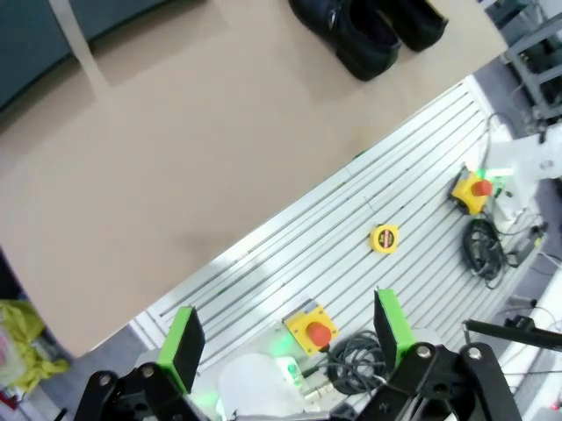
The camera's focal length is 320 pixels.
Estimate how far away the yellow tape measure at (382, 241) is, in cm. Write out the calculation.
Real span ≈ 5.8 cm
Endpoints: (382, 224), (382, 253)
Apparent span = 253 − 224 = 29 px
Distance = focal length × real span ÷ apparent span = 320 × 5.8 ÷ 29 = 64.0 cm
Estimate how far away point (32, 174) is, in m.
0.380
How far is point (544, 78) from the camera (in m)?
1.613
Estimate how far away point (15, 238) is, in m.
0.367
